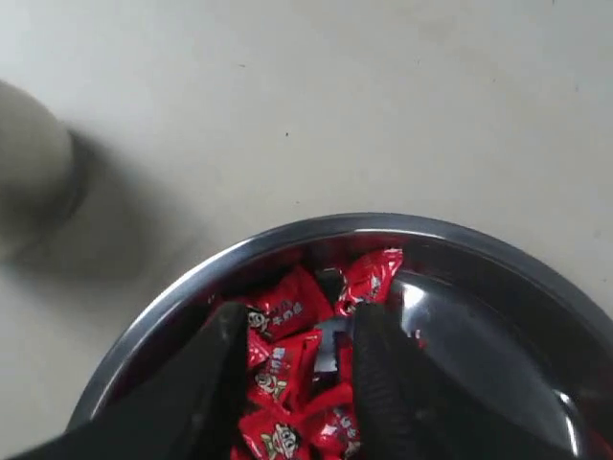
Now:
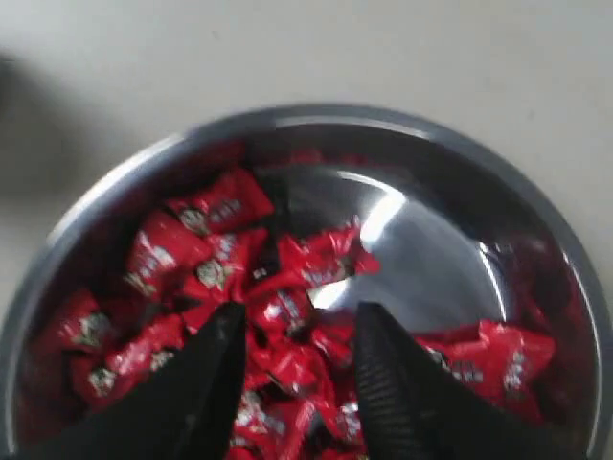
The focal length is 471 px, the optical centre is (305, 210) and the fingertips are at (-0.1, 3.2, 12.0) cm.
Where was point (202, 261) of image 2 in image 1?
[261, 365]
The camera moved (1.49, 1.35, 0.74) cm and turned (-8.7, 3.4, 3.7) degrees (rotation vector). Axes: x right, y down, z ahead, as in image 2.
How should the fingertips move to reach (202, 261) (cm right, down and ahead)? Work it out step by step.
In image 1: (261, 365)
Lens distortion: small
With the camera's turn undone = (261, 365) rotated by (8.7, -3.4, -3.7) degrees = (242, 293)
Parallax in x = 242 − 202 = 40 px
Pixels from centre = 242 − 305 = -63 px
Depth = (focal length × move right − pixels from centre × move ahead) / parallax = (471 × 1.49 − (-63) × 0.74) / 40 = (701.79 − (-46.62)) / 40 = 748.41 / 40 = 18.7 cm
Right of the camera = (x − centre x) × depth / focal length = (202 − 305) × 18.7 / 471 = -4.1 cm
Down from the camera = (y − centre y) × depth / focal length = (261 − 210) × 18.7 / 471 = 2.0 cm
From the fingertips = (right, down, depth) − fingertips = (-4.1, 2.0, 18.7) − (-0.1, 3.2, 12.0) = (-4.0, -1.2, 6.7) cm
Would the fingertips close on that exact spot? no
